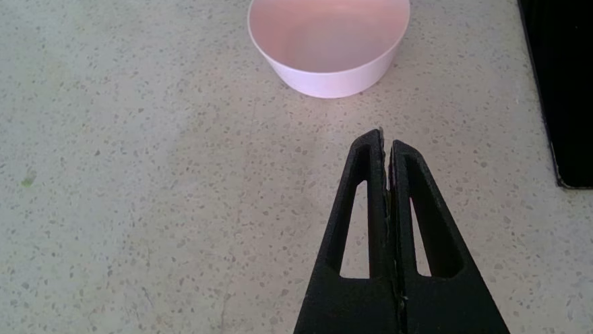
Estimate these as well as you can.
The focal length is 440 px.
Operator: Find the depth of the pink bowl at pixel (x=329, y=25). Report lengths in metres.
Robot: around 0.365m
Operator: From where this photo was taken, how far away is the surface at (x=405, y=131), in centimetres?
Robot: around 31.7cm
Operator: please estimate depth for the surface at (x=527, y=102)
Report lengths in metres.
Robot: around 0.314m
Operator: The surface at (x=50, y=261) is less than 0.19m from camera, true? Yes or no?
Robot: no
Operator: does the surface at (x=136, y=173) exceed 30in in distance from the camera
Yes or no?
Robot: no
